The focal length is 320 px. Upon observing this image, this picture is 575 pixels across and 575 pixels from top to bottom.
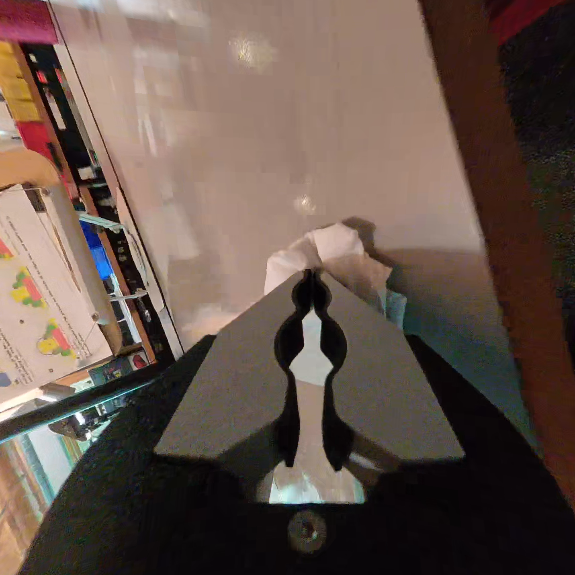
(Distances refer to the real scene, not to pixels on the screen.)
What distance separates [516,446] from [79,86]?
793 mm

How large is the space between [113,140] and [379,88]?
20.68 inches

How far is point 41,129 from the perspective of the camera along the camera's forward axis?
165.3 cm

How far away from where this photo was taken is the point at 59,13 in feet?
1.798

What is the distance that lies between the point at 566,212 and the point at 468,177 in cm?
78.0

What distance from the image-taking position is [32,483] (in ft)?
15.190

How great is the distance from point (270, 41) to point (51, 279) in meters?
0.527

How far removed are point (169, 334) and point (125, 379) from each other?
128 millimetres

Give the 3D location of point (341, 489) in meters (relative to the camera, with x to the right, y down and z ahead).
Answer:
(0.039, 0.141, 0.214)

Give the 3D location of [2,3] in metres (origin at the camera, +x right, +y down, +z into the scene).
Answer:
(-0.469, -0.468, 0.616)

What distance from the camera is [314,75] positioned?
0.121m

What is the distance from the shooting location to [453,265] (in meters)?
0.093

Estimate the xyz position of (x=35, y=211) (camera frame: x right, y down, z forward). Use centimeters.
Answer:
(-36.4, -10.7, 51.4)

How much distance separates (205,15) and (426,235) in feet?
0.532

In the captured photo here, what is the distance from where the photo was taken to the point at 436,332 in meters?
0.105

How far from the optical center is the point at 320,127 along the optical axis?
0.413 feet

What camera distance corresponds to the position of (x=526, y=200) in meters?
0.089

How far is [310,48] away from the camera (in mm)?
119
